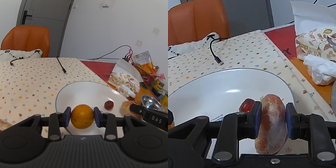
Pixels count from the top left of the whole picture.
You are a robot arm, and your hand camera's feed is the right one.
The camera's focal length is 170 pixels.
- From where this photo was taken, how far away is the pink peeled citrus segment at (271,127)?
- 12.6 cm
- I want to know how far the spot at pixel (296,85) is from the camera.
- 27.3 cm
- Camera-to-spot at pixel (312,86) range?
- 26.1 cm
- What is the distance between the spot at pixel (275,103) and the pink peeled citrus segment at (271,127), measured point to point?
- 2.1 cm
